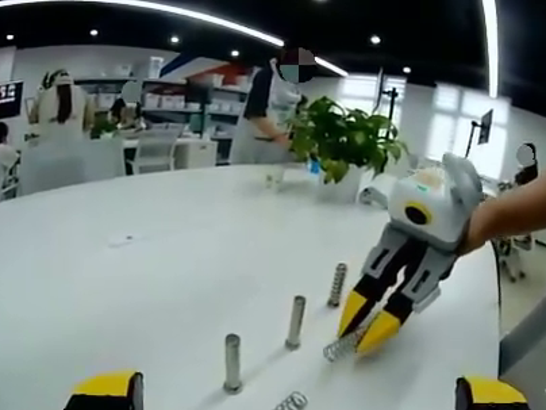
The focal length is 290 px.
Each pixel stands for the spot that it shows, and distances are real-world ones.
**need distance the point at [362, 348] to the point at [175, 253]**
33 cm

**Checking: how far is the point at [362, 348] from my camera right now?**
22 cm

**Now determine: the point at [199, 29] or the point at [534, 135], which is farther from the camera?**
the point at [199, 29]

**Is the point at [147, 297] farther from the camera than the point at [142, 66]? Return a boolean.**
false

